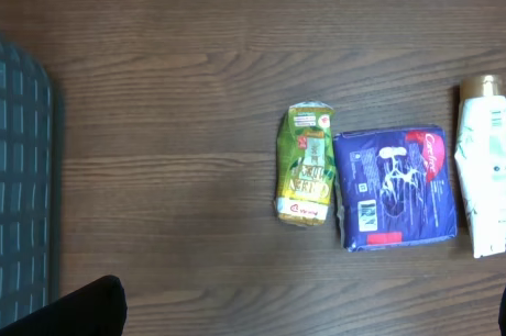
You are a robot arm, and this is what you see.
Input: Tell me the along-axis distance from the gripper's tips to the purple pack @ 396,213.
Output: 9.7 in from the fingertips.
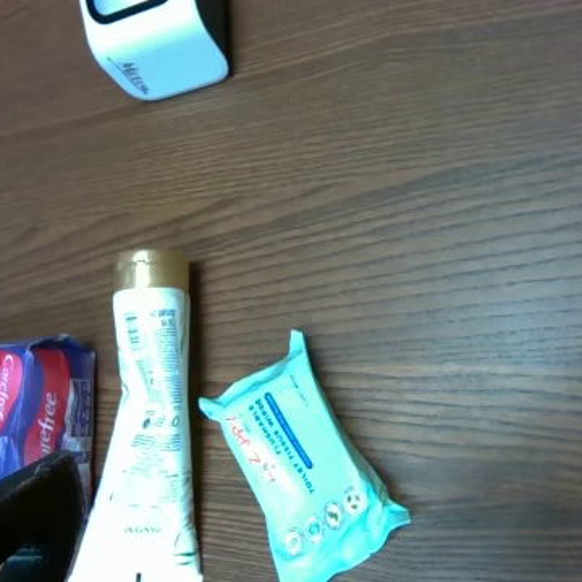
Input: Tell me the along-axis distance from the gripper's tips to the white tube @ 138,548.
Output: 5.7 in from the fingertips.
